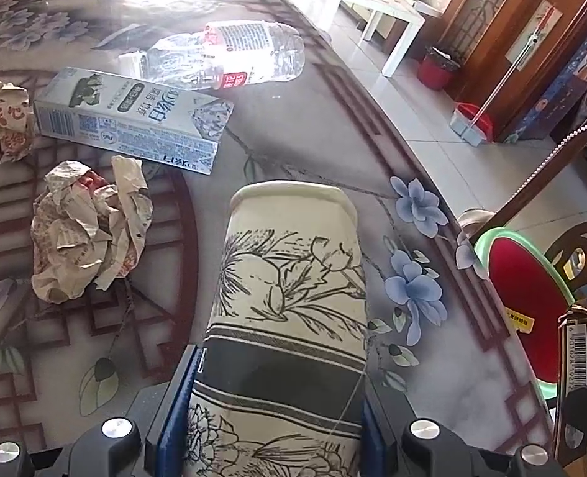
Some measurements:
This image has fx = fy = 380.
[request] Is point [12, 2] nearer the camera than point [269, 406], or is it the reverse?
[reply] Point [269, 406]
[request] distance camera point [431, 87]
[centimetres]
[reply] 219.2 cm
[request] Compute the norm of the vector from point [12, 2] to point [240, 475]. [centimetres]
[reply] 63.1 cm
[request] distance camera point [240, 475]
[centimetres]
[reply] 6.9 cm
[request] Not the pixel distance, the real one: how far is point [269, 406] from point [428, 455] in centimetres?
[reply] 3.6 cm
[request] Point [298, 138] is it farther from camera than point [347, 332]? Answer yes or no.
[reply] Yes
